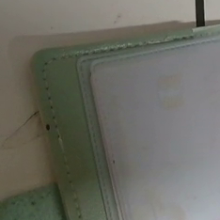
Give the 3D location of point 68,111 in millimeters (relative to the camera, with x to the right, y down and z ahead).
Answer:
(-13, 1, 121)

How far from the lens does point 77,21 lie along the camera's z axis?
4.88 inches

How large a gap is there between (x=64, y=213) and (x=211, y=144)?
0.193 feet

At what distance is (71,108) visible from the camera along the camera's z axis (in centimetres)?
12.1

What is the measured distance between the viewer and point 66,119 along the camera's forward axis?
12.1 cm

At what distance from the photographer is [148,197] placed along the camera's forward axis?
129 millimetres

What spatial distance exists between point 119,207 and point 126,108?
1.32 inches

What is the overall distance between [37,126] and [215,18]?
0.255 feet

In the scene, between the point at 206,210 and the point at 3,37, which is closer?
the point at 3,37

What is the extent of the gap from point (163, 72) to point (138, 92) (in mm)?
12

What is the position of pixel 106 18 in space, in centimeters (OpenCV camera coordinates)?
(-0.1, -3.0, 12.7)

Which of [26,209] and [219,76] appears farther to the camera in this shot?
[219,76]

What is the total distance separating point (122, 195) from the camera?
12.6cm

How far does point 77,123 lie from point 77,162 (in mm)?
12

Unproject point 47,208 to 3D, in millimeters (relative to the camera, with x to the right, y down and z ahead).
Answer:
(-19, 31, 120)

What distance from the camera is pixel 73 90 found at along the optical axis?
0.12m

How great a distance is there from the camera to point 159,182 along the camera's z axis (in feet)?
0.43

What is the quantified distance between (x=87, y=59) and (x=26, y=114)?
25mm

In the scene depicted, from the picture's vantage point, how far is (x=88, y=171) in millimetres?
122

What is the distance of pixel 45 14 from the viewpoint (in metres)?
0.12
